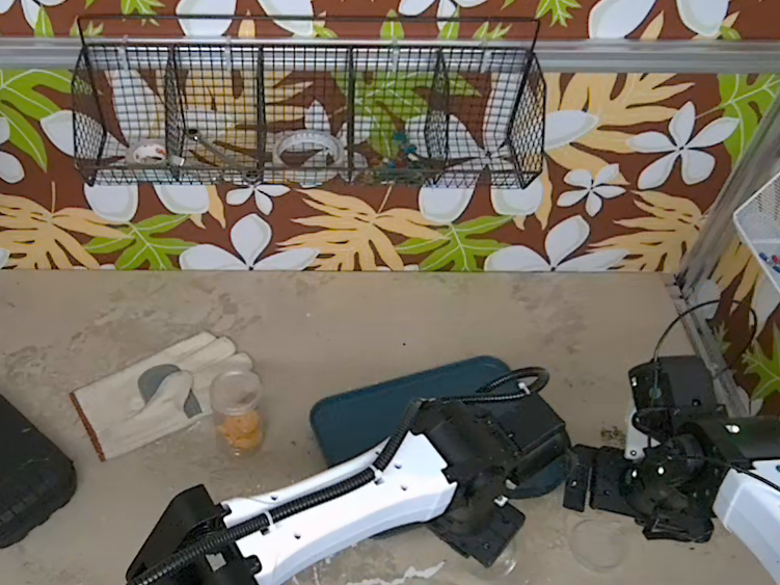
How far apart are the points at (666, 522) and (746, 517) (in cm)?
19.4
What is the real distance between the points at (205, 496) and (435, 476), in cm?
17.6
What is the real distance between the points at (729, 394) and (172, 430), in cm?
83.6
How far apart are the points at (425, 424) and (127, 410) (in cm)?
55.9
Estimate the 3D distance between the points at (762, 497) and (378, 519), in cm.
27.1
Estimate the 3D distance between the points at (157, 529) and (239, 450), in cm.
48.3
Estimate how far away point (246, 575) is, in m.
0.506
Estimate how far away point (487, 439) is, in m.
0.618
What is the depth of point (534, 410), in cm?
67.2
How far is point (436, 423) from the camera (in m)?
0.617
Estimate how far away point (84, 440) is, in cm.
104.3
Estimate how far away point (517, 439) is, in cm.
66.0
